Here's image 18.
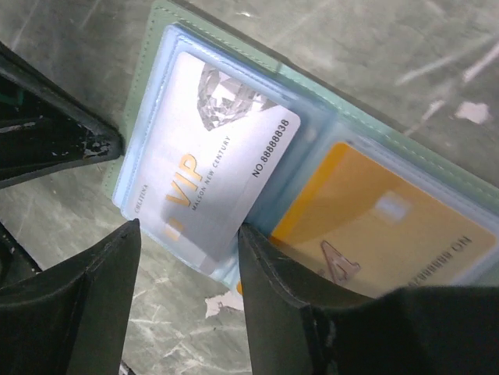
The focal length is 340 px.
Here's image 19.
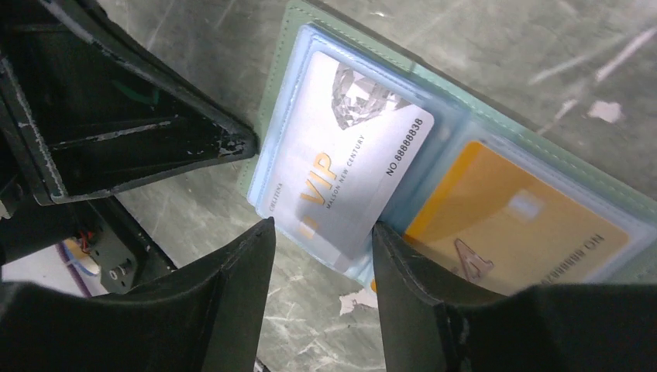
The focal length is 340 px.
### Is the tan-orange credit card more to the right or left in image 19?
right

